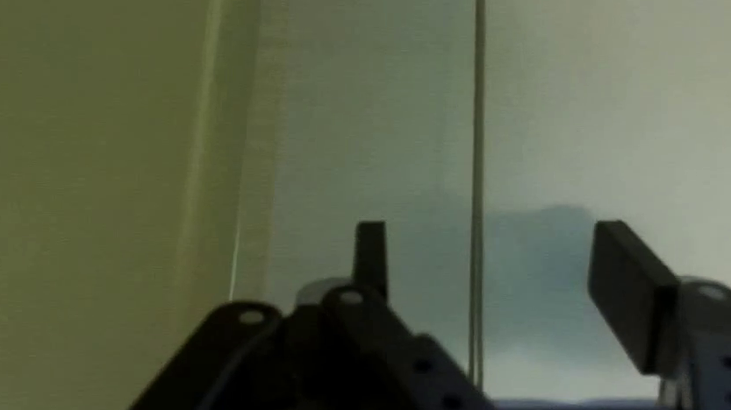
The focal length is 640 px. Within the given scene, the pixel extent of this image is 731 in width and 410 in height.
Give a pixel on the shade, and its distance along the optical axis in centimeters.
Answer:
(706, 79), 18.5 centimeters

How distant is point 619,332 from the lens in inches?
5.92

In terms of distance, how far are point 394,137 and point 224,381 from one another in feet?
0.347

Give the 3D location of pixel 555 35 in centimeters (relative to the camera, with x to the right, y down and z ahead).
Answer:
(5.7, -5.1, 19.1)

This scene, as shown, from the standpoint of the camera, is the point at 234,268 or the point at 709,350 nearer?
the point at 709,350

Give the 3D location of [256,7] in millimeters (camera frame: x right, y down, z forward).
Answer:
(-34, -63, 202)

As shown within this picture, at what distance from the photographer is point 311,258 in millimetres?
186

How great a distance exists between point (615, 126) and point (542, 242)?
4.1 centimetres

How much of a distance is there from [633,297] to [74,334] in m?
0.151

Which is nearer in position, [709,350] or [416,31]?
[709,350]

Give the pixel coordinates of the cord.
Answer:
(477, 122)

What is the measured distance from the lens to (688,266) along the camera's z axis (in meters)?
0.176

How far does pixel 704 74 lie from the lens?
18.5 cm

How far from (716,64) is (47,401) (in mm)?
215

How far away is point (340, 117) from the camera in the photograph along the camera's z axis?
0.192 metres

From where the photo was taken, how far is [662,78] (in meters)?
0.186

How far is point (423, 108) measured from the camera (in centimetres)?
19.1

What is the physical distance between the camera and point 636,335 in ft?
0.458
